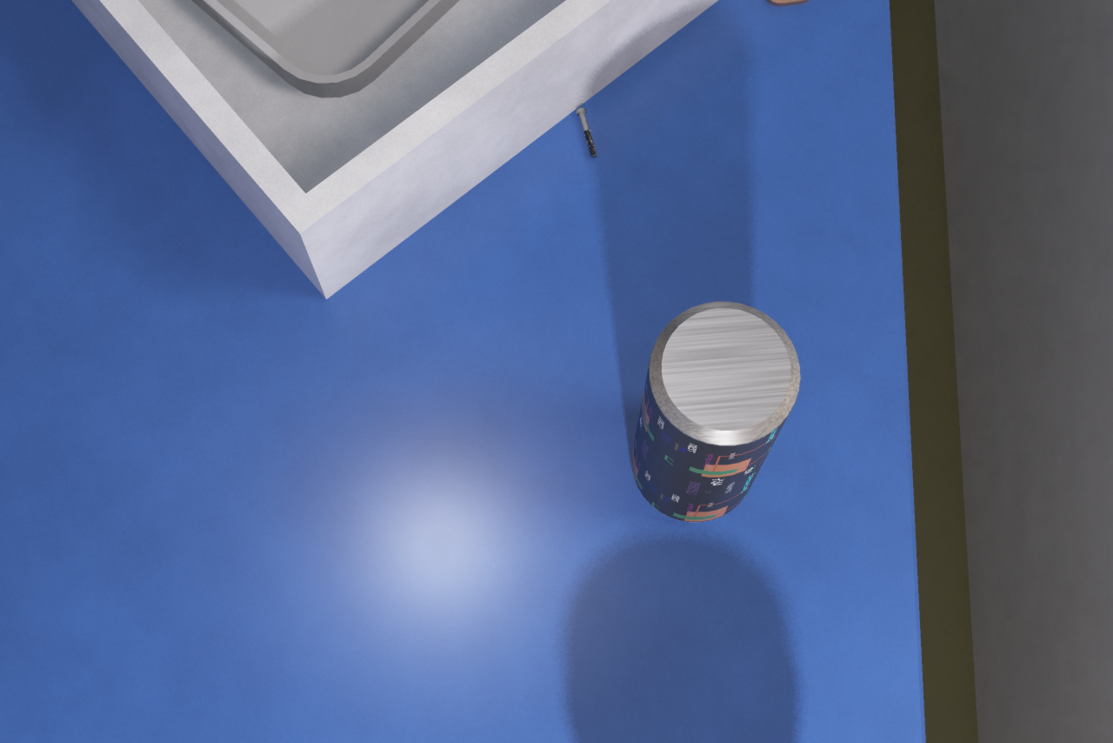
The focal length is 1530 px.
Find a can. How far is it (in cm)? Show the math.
Location: (712, 409)
Edge pixels: (646, 378), (772, 444)
Apparent size = √((772 - 646)² + (444 - 378)²) = 142 px
Actual size ≈ 5.1 cm
Depth = focal length × actual size / apparent size = 1530 × 5.1 / 142 = 55.0 cm
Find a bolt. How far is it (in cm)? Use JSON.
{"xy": [587, 131], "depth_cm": 70.3}
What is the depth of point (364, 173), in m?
0.618
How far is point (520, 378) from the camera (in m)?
0.671
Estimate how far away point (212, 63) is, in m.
0.714
